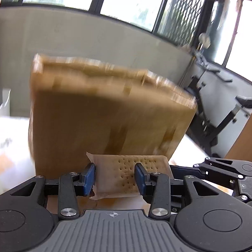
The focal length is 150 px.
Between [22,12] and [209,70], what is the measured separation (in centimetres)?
173.1

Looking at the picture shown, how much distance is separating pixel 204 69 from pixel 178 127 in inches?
50.56

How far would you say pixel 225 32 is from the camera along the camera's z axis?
148.1 cm

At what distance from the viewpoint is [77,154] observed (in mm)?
220

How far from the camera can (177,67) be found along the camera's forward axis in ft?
5.970

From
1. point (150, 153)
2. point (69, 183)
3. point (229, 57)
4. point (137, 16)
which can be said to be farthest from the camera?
point (229, 57)

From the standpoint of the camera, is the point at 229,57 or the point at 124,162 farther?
the point at 229,57

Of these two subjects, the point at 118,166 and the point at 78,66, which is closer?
the point at 118,166

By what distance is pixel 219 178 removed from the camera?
0.158 m

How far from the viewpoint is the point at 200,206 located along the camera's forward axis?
6.0 cm

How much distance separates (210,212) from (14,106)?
1.596 m

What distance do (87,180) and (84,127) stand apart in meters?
0.109

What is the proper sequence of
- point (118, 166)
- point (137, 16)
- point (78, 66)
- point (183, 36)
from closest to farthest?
point (118, 166) → point (78, 66) → point (137, 16) → point (183, 36)

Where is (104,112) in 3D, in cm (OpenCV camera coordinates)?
(-2.8, -1.8, 20.1)

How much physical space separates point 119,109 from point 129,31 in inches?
57.08

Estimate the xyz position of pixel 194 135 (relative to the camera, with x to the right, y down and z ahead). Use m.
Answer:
(0.760, 0.094, 1.586)

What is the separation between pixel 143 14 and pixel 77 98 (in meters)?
1.761

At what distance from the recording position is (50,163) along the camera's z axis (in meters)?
0.208

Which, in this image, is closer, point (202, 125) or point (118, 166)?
point (118, 166)

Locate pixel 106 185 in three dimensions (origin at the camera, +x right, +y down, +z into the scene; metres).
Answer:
(-0.017, 0.054, 0.132)

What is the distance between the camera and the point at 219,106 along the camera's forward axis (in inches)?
60.79

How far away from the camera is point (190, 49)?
176.5 centimetres

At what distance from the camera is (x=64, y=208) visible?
0.061m
